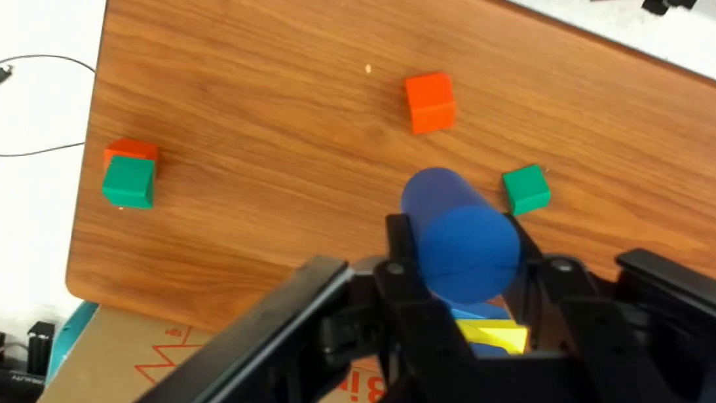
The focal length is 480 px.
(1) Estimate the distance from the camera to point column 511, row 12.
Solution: The picture puts point column 511, row 12 at a depth of 35.6 cm.
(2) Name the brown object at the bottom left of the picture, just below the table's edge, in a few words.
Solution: A cardboard box
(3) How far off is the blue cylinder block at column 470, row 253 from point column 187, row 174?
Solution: The distance from point column 187, row 174 to the blue cylinder block at column 470, row 253 is 30.0 cm.
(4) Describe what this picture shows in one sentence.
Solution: A black gripper holds a blue cylinder above a wooden table with a few orange and green blocks on it, while a cardboard box and some yellow and blue items sit near the bottom.
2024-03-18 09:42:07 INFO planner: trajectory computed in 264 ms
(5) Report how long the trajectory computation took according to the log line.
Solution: The trajectory was computed in 264 ms.
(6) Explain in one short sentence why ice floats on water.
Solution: Ice floats because it is less dense than liquid water.
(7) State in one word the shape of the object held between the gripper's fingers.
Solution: Cylinder
